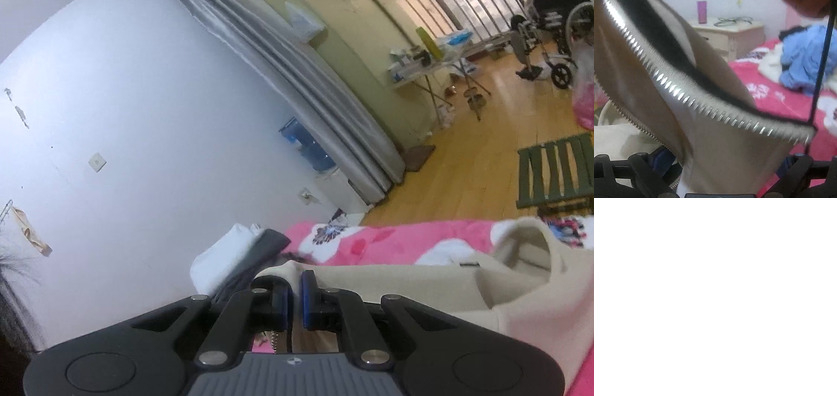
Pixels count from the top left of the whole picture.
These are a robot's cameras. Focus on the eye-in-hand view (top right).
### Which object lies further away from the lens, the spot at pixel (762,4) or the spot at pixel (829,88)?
The spot at pixel (762,4).

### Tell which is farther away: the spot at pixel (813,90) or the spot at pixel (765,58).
The spot at pixel (765,58).

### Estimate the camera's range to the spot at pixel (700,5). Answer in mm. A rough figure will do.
1035 millimetres.

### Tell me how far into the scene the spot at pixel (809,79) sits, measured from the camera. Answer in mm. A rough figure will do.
445 millimetres.

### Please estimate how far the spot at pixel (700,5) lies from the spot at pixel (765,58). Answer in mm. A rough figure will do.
710 millimetres.

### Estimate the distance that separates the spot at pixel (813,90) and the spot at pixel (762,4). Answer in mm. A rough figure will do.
847 millimetres.

